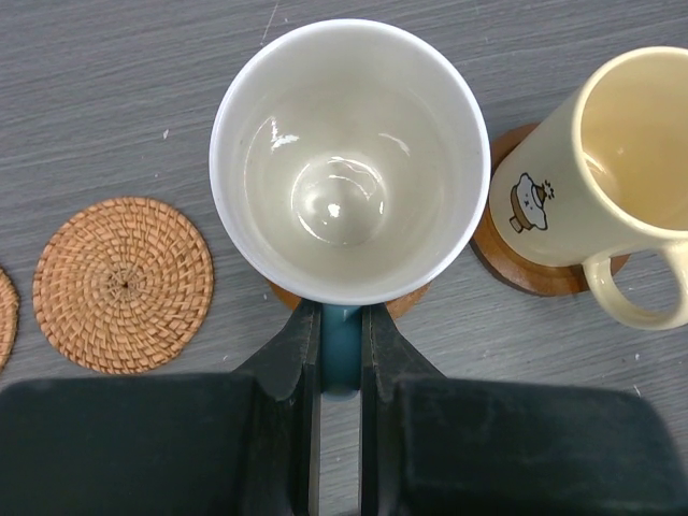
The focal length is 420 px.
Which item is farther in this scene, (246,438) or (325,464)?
(325,464)

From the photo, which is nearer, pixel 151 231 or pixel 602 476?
pixel 602 476

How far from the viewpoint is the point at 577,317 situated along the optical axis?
0.26 meters

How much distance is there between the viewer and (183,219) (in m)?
0.26

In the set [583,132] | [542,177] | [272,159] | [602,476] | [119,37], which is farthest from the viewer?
[119,37]

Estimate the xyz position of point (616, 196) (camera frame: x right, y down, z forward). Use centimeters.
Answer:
(15.8, -3.7, 24.1)

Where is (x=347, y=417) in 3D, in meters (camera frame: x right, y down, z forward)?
(0.002, 0.092, 0.246)

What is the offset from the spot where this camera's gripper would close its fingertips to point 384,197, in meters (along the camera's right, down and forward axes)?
(0.018, -0.042, 0.017)

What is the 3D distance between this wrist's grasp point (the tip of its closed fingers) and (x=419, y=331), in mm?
118

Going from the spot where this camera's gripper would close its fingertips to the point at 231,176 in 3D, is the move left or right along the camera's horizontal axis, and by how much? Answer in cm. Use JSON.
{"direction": "left", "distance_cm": 3.1}

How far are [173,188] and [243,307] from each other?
0.09 metres

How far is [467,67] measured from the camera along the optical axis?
0.28 metres

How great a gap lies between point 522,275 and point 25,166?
316 millimetres

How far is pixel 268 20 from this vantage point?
28.1 cm

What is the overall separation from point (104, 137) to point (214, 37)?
0.10 m

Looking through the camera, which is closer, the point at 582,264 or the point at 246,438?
the point at 246,438

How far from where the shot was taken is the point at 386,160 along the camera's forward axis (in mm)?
160

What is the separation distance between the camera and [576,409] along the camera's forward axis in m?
0.03

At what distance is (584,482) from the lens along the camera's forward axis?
0.03 metres

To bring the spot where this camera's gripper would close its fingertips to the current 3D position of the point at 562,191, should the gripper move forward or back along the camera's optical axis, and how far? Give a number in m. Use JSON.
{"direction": "forward", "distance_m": 0.029}

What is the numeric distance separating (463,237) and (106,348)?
0.715 ft

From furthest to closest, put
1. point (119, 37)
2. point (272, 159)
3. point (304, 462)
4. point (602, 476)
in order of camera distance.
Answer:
point (119, 37) > point (272, 159) > point (304, 462) > point (602, 476)

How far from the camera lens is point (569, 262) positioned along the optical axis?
0.24 metres

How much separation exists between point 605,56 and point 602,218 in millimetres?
184

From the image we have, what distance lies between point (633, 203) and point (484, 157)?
0.16m

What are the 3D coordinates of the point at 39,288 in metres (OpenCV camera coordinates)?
(-0.181, 0.017, 0.248)

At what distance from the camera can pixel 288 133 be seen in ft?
0.48
